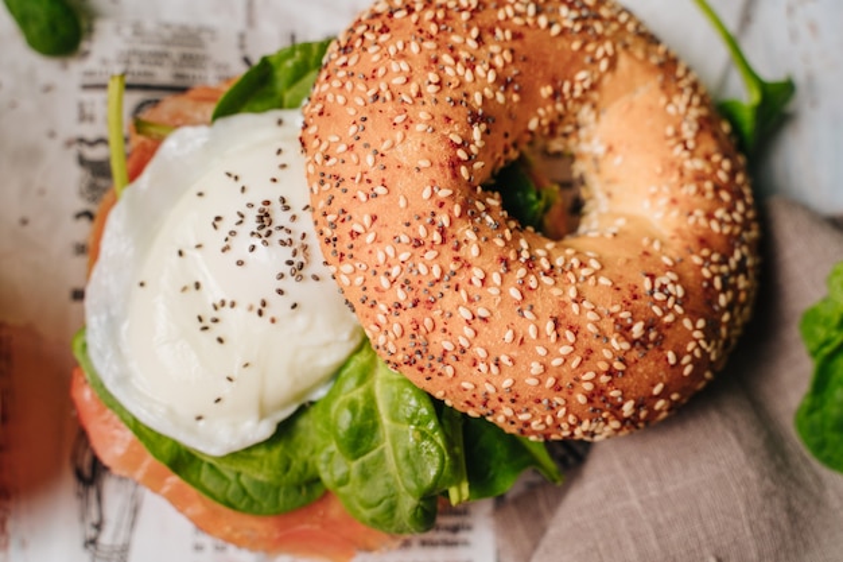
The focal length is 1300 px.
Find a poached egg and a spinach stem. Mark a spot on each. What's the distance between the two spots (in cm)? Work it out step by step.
Poached egg: at (217, 289), depth: about 28.8 cm
Spinach stem: at (116, 132), depth: about 30.9 cm
Gap across the image: about 4.6 cm
Depth gap = 30.9 - 28.8 = 2.1 cm
Total distance = sqrt(gap across the image^2 + depth gap^2) = sqrt(4.6^2 + 2.1^2) = 5.1 cm
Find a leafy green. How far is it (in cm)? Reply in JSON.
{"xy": [237, 471], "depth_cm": 31.1}
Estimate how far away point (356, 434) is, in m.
0.29
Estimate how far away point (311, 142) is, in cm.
28.1
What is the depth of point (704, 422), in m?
0.32
